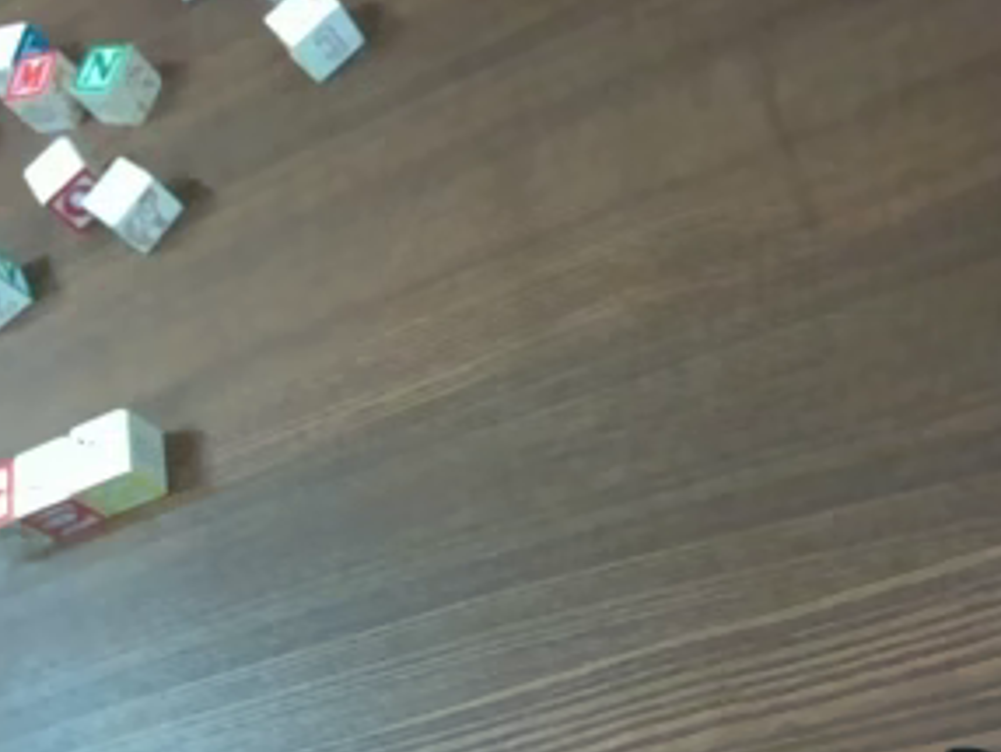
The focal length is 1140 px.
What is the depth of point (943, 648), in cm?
33.5
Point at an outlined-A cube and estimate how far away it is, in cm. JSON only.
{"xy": [117, 85], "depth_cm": 58.1}
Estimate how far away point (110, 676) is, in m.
0.461
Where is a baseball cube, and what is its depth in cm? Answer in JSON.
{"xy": [309, 22], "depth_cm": 53.1}
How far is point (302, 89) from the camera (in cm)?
55.7
